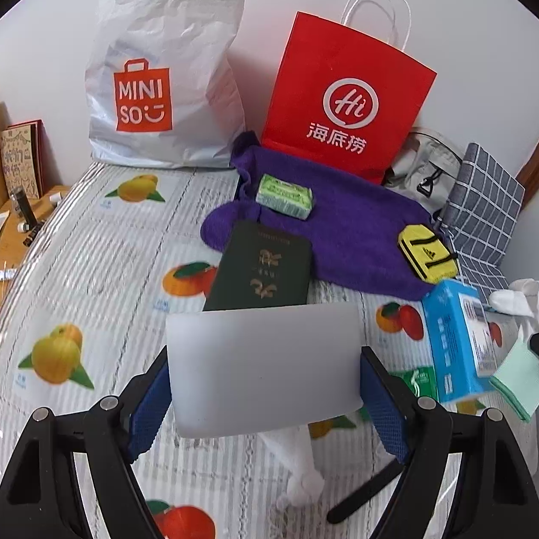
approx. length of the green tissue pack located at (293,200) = 7.5 centimetres
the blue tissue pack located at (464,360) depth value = 22.8 centimetres
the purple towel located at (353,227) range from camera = 38.0 centimetres
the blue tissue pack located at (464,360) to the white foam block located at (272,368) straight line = 26.6 centimetres
